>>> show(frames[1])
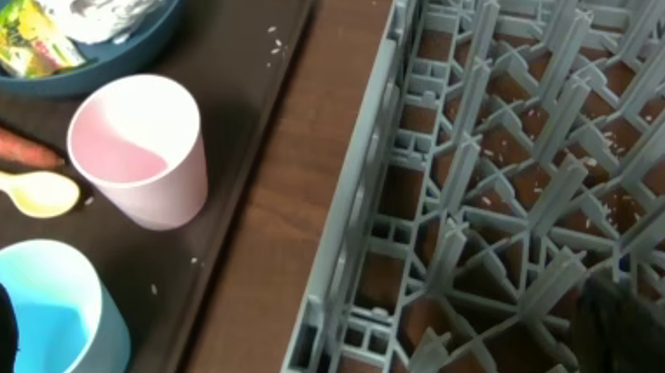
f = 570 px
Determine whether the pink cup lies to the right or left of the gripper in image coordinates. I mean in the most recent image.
left
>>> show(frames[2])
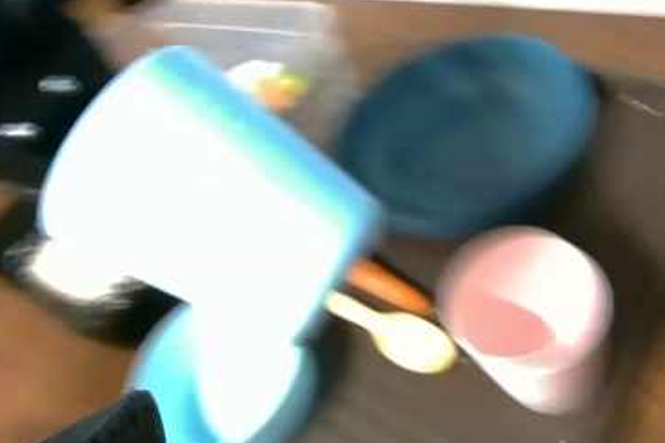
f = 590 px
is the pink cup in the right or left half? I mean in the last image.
right
